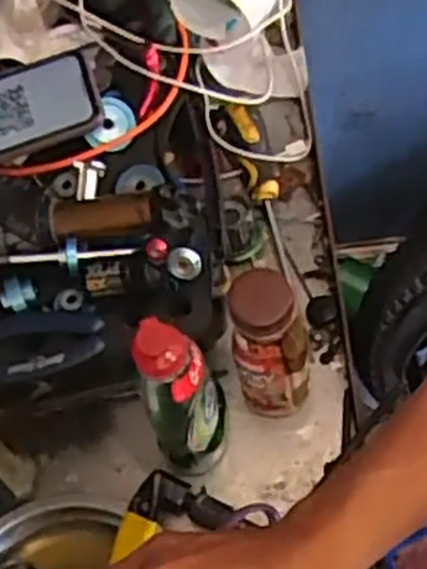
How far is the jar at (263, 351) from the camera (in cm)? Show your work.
Opposite edges: (263, 267), (276, 417)
True span ≈ 10.0 cm
Span in pixels = √((276 - 263)² + (417 - 267)²) = 151 px
Focal length ≈ 860 px
Depth = focal length × true span / span in pixels = 860 × 10.0 / 151 = 57.0 cm
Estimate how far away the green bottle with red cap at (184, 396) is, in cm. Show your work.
Opposite edges: (153, 316), (201, 474)
True span ≈ 10.6 cm
Span in pixels = √((201 - 153)² + (474 - 316)²) = 165 px
Depth = focal length × true span / span in pixels = 860 × 10.6 / 165 = 55.2 cm
